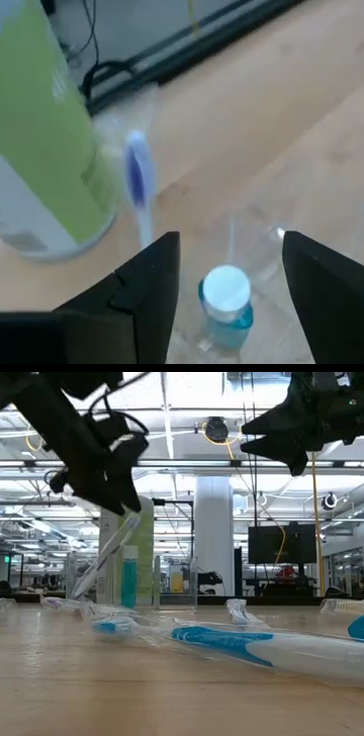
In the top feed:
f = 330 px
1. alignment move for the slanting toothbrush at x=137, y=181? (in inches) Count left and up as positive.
[1.4, 0.4]
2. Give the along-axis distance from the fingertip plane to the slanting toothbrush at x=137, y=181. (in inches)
1.2
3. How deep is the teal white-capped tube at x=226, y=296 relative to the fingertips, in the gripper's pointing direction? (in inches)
1.3
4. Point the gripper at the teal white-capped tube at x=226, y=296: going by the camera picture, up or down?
down
